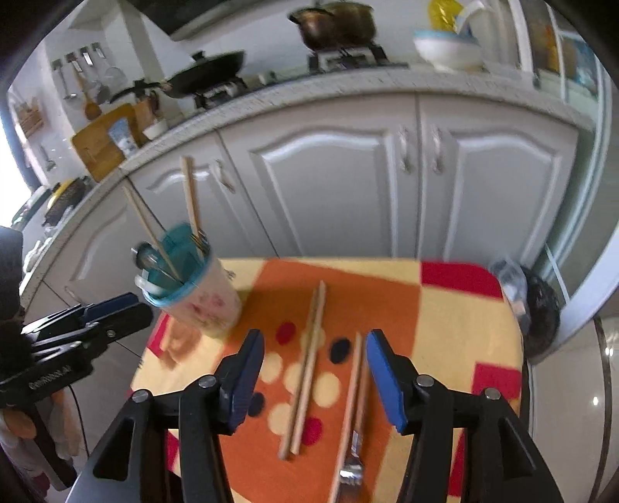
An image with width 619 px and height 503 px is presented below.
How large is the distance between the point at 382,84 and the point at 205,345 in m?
0.532

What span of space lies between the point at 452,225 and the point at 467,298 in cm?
34.7

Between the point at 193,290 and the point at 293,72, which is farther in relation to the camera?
the point at 293,72

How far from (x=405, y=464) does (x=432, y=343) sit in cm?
14.8

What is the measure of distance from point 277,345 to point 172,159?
0.593 meters

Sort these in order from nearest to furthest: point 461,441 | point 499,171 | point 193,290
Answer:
point 461,441 → point 193,290 → point 499,171

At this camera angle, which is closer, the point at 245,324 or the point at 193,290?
the point at 193,290

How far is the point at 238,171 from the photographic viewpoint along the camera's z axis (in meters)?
0.553

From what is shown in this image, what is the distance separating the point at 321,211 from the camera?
0.609 metres

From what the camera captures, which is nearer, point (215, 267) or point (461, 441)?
point (461, 441)

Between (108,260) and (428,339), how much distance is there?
2.889 ft

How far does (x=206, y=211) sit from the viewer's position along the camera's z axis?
0.691 m

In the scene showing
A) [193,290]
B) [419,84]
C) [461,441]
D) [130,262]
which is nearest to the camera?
[461,441]

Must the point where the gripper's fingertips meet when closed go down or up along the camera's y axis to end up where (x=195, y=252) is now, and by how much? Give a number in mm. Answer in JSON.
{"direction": "up", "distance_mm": 69}

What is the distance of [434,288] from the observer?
301 mm

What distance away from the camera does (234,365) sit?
0.275ft

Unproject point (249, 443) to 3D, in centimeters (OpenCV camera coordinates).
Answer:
(-7.5, 20.6, 23.0)

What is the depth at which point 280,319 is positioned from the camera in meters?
0.337

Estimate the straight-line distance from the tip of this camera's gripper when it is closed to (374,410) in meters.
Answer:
0.165

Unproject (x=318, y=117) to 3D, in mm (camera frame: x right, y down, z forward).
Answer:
(13, -317, 406)

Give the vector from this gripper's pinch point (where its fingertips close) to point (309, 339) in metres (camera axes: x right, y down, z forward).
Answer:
(-0.004, 0.049, 0.175)

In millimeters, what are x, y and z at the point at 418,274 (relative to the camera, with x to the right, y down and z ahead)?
(155, 0, 322)

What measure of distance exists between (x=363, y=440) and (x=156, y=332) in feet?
1.325

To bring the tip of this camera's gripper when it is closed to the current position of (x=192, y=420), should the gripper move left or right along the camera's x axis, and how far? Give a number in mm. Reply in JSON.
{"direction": "left", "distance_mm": 36}

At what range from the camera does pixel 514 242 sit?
504 mm

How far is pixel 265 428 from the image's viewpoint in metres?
0.240

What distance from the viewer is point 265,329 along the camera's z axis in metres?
0.332
